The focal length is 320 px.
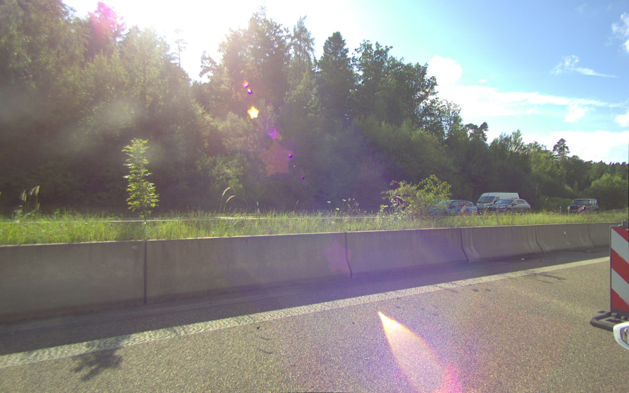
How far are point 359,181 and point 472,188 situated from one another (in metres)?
21.8

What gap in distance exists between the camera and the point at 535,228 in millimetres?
9990

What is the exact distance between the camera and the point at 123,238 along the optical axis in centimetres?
482

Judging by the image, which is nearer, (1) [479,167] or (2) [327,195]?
(2) [327,195]

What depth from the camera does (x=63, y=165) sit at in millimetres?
21256

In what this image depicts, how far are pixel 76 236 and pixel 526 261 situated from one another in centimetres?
925

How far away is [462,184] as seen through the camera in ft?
137

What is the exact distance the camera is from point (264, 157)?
30.5 meters

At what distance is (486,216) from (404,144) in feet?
86.7

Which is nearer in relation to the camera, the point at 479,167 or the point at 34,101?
the point at 34,101

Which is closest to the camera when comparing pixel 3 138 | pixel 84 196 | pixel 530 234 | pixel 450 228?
pixel 450 228

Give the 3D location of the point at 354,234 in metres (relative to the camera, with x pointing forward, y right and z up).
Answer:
(6.50, 0.76, -0.70)

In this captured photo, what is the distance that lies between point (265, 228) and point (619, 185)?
282 ft

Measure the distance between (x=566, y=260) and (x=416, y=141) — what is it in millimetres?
30850

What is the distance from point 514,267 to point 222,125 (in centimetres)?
3959

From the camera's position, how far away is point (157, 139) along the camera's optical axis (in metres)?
21.5

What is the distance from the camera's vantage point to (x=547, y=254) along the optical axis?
927 centimetres

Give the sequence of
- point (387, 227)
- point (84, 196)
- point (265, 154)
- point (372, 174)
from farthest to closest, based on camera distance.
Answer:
1. point (372, 174)
2. point (265, 154)
3. point (84, 196)
4. point (387, 227)

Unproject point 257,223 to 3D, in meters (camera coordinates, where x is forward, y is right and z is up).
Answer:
(6.78, -1.25, -0.50)

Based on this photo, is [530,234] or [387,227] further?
[530,234]

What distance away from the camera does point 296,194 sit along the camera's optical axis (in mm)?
30437

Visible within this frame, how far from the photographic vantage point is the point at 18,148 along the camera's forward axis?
20895 mm

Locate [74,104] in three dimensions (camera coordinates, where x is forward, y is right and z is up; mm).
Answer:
(21264, -16002, 5997)
